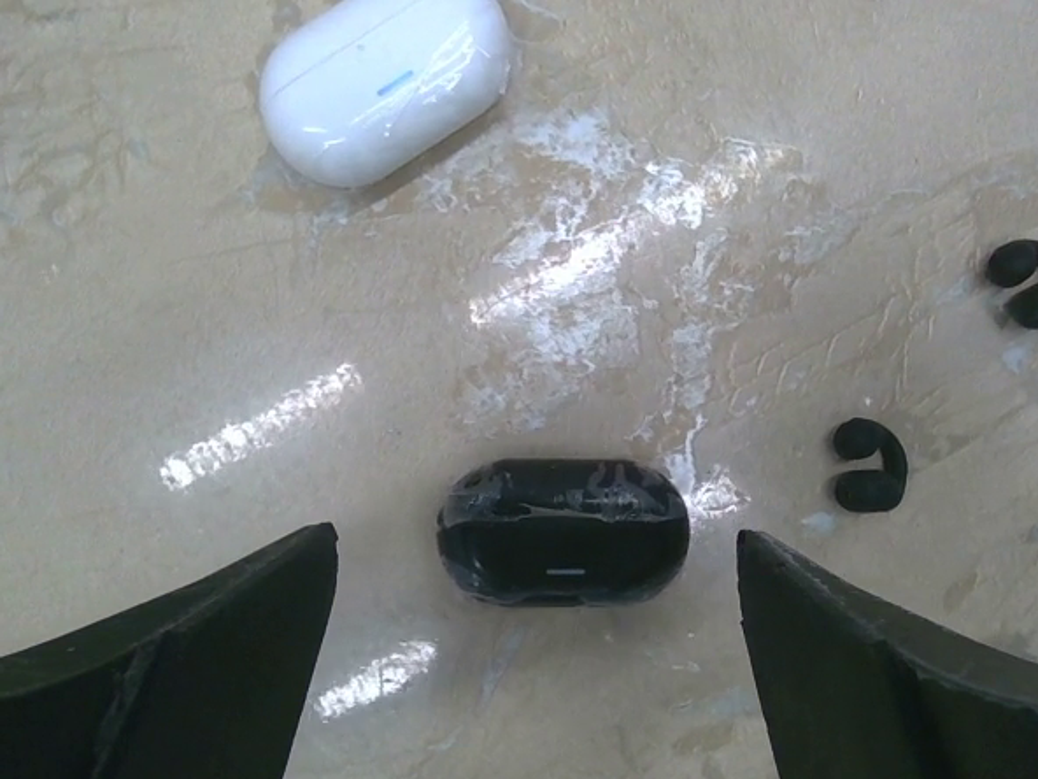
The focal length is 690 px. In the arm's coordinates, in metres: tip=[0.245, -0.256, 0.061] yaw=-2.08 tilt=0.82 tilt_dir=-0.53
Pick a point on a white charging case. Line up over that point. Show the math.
White charging case: pixel (376, 79)
Going straight down, the gripper lands at: (536, 521)
Error right in the picture ≈ -0.040 m
Error up in the picture ≈ 0.107 m
Picture right, in the arm's axes = (cos(yaw), sin(yaw)) = (cos(-2.08), sin(-2.08)) = (-0.487, -0.873)
Picture up, in the arm's axes = (-sin(yaw), cos(yaw)) = (0.873, -0.487)
Move = error right × picture right + error up × picture up = -0.040 × (-0.487, -0.873) + 0.107 × (0.873, -0.487) = (0.113, -0.017) m
Goal = tip + move = (0.245, -0.256) + (0.113, -0.017) = (0.358, -0.273) m
Length of the move = √(0.113² + (-0.017)²) = 0.114 m
Lined up before moving (within 0.02 m)? 0.114 ≥ 0.02, so no
